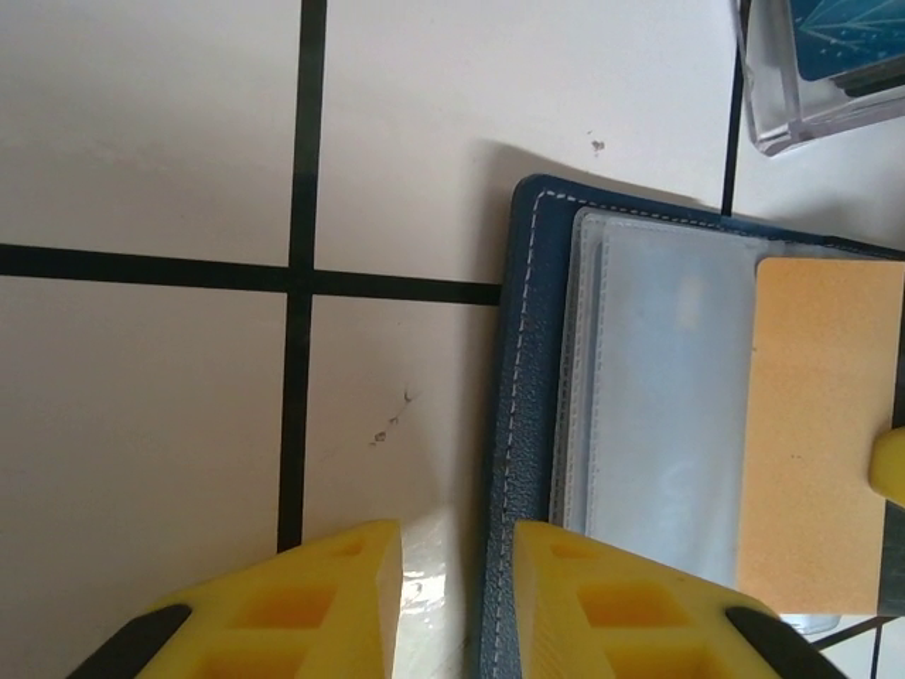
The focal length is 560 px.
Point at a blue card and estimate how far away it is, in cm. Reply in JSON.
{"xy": [849, 36], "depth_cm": 12.0}
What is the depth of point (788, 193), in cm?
14.4
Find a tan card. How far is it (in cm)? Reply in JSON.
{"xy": [820, 425], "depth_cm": 13.2}
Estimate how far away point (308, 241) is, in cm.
8.8
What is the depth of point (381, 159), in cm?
9.2
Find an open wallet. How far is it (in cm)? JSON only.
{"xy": [526, 425], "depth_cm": 10.2}
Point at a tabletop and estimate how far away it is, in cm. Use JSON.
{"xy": [142, 128], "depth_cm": 7.6}
